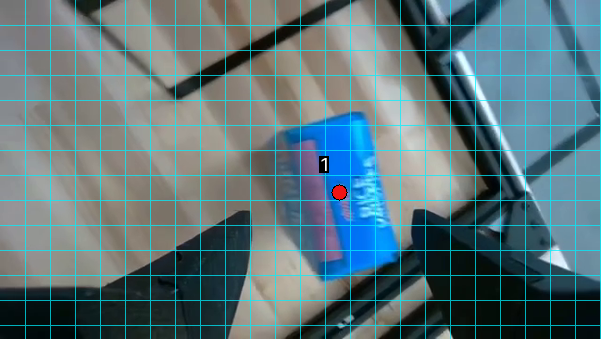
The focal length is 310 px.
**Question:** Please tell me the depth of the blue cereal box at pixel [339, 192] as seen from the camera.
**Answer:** 133 mm

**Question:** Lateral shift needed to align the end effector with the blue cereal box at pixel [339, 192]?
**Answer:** 4 mm right

